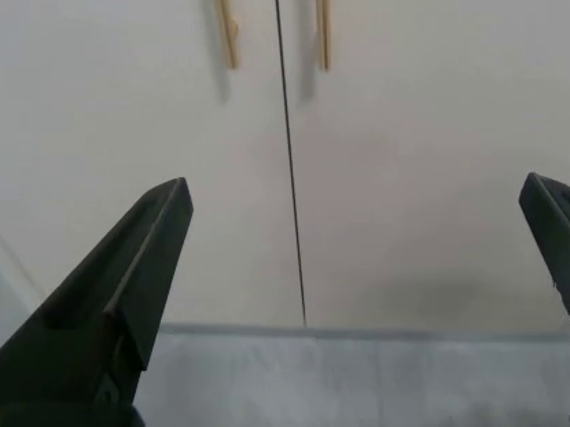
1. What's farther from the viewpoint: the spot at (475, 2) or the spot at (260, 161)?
The spot at (260, 161).
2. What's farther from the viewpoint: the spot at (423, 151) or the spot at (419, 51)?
The spot at (423, 151).
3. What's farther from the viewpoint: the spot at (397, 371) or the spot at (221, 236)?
The spot at (397, 371).
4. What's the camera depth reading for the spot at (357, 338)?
83.5 centimeters.
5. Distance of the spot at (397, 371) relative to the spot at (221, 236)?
42.7 centimeters.
